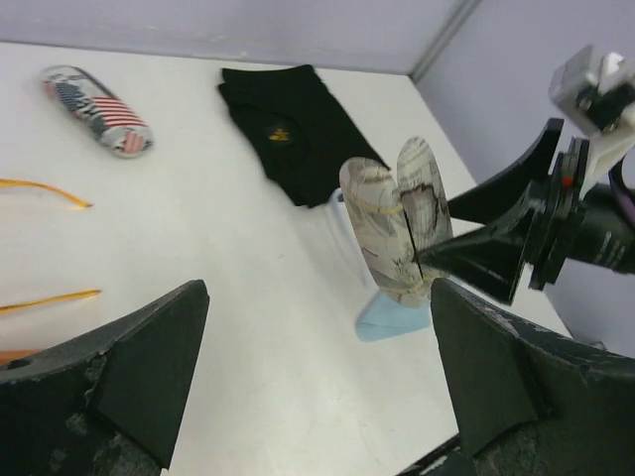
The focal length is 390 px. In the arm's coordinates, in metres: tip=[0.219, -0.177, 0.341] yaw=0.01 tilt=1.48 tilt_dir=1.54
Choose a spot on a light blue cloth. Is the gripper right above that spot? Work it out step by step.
Light blue cloth: at (384, 319)
Where the gripper would land: (190, 417)
Offset right in the image ≈ 0.246 m
Offset up in the image ≈ 0.144 m
Image right, in the arm's axes = (cos(yaw), sin(yaw)) = (cos(0.01), sin(0.01)) = (1.000, 0.010)
Image up, in the arm's axes = (-sin(yaw), cos(yaw)) = (-0.010, 1.000)
Move = offset right * image right + offset up * image up = 0.246 * (1.000, 0.010) + 0.144 * (-0.010, 1.000) = (0.245, 0.146) m
New position = tip + move = (0.219, -0.177) + (0.245, 0.146) = (0.464, -0.031) m
Distance to move = sqrt(0.245^2 + 0.146^2) = 0.285 m
Lined up (within 0.02 m)? 0.285 >= 0.02, so no
